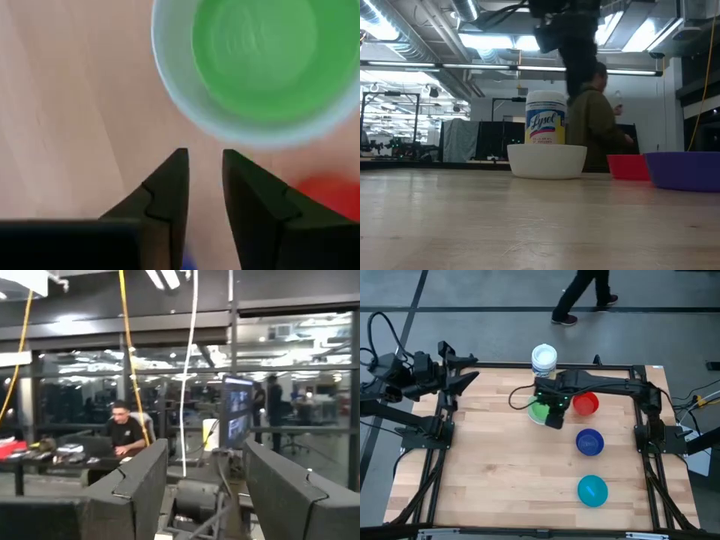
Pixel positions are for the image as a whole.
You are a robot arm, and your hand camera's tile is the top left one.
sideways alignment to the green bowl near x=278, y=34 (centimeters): right by 7
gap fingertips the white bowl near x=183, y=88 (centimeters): 9
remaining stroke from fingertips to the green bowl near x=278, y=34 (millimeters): 146
